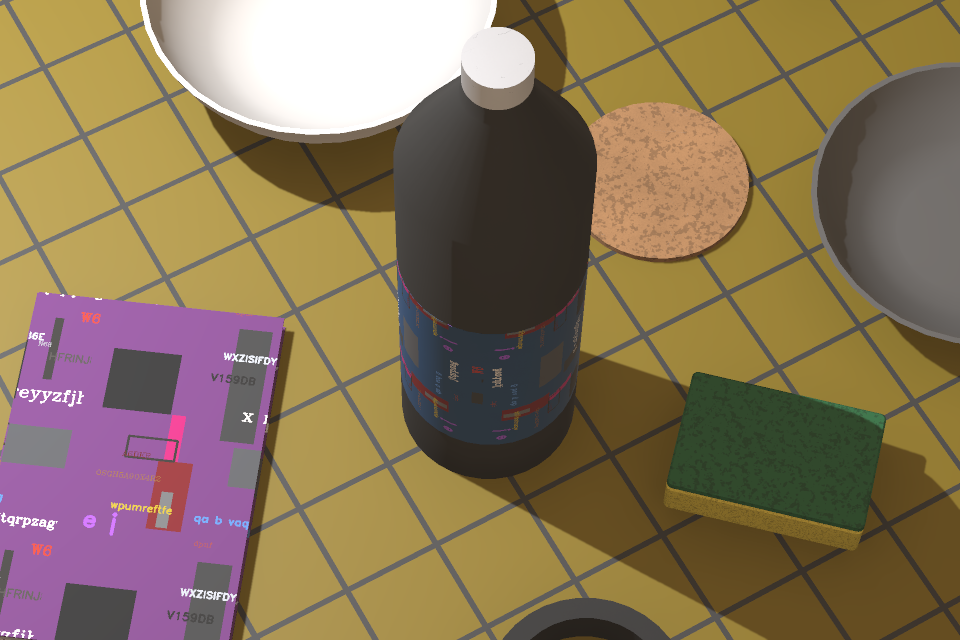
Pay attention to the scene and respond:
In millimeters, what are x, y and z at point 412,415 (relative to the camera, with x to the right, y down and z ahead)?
(-34, 47, 1286)

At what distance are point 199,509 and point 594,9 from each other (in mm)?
369

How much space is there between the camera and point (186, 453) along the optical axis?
1.293m

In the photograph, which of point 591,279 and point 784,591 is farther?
point 591,279

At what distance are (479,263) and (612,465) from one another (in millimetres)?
229

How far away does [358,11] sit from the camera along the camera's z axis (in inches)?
56.23

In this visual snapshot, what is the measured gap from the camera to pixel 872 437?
4.197 feet

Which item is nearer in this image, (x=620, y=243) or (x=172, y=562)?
(x=172, y=562)

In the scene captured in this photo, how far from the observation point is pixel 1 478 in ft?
4.216

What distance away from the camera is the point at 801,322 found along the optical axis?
1.343 meters

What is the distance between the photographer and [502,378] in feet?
3.943

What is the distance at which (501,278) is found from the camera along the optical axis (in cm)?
111.8

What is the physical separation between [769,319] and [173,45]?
346mm

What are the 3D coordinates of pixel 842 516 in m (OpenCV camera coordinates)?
(0.176, 0.096, 1.259)

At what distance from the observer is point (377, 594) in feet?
4.165

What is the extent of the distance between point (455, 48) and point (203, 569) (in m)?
0.319

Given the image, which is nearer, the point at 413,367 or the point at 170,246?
the point at 413,367
